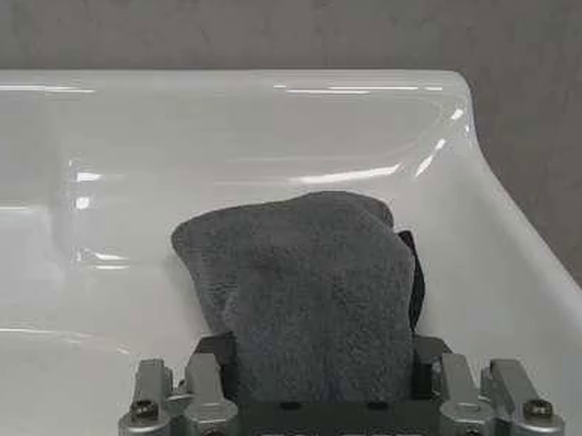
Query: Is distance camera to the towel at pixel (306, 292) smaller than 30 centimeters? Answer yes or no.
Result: yes
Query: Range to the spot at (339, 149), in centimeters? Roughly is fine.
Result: I'd say 31 centimeters.
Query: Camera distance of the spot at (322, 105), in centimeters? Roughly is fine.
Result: The camera is 31 centimeters from the spot at (322, 105).
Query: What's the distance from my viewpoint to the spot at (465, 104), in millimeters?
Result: The camera is 309 millimeters from the spot at (465, 104).
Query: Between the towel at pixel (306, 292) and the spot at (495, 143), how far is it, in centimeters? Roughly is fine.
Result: Close to 22 centimeters.
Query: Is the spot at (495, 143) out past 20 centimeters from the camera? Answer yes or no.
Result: yes
